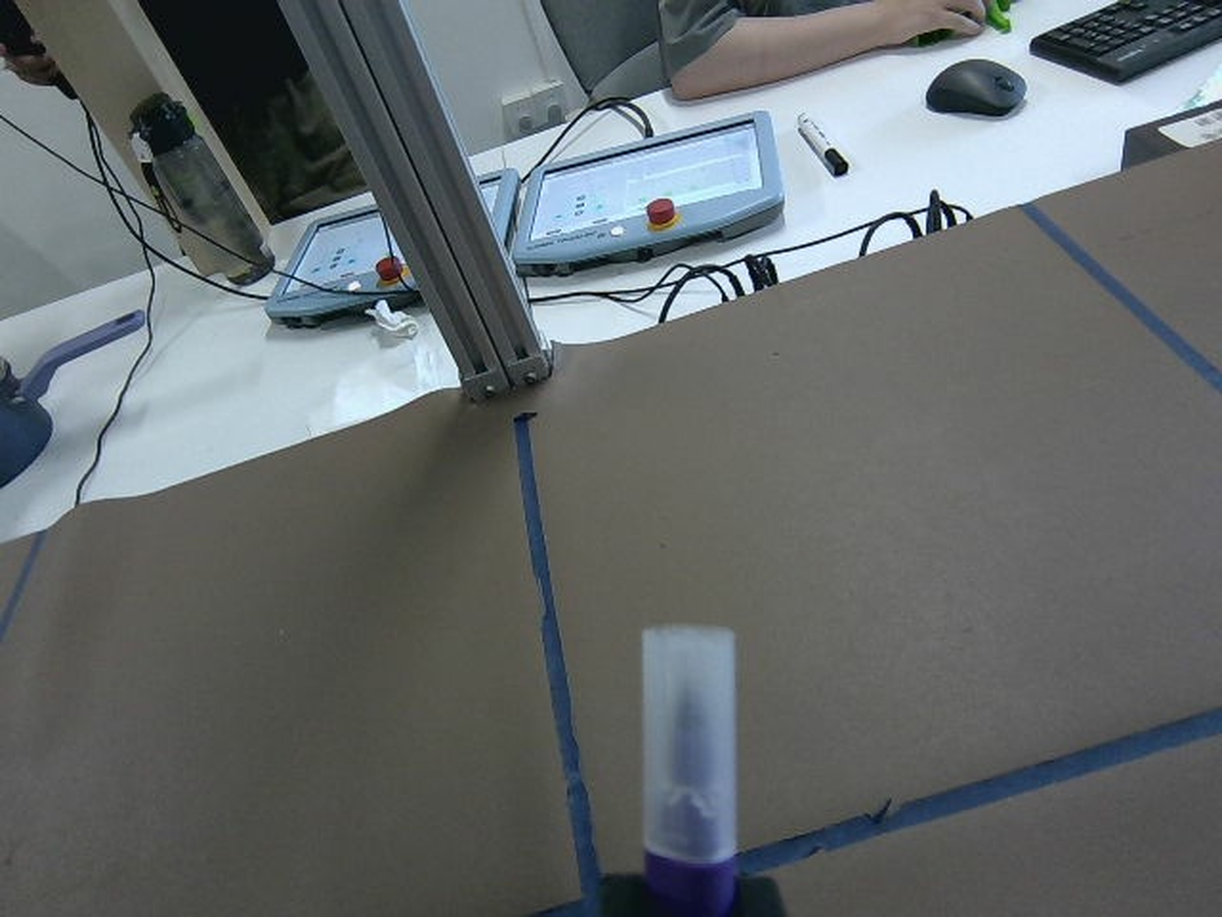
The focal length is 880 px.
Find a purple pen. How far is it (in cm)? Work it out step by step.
Pixel: (690, 660)
Edge pixels: (644, 771), (734, 771)
Size in the image = 734 − 644 = 90 px
Physical size ≈ 1.5 cm
Distance = focal length × physical size / size in the image = 880 × 1.5 / 90 = 14.7 cm
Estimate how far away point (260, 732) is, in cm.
50.0
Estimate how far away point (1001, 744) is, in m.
0.387
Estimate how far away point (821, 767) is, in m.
0.401
